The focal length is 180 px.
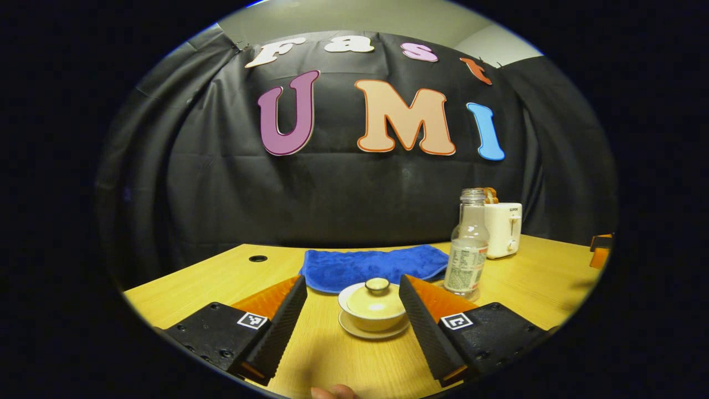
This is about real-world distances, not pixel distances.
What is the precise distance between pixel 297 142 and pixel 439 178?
469 mm

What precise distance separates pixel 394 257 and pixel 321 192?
11.84 inches

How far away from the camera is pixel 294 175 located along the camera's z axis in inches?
20.49

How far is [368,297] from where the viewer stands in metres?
0.162

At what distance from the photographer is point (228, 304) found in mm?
180

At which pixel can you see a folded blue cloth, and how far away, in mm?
[372, 266], 324 mm

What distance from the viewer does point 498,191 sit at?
1.757 feet

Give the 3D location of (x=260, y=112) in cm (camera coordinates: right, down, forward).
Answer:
(-33.6, -37.2, 49.6)

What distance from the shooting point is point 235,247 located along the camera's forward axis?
1.607 ft

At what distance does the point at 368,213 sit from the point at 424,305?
45.5cm

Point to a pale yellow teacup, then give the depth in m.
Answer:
[374,311], 0.143 m

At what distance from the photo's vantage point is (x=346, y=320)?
0.574 ft

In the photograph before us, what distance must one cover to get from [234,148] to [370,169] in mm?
488

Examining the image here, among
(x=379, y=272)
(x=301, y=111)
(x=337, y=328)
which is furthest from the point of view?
(x=301, y=111)

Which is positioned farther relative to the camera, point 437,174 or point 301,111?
point 437,174

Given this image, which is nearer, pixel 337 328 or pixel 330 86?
pixel 337 328

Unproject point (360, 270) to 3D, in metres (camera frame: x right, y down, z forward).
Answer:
(0.013, 0.143, 0.311)

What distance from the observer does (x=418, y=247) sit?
42.4 cm

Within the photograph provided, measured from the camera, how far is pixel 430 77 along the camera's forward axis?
515 millimetres
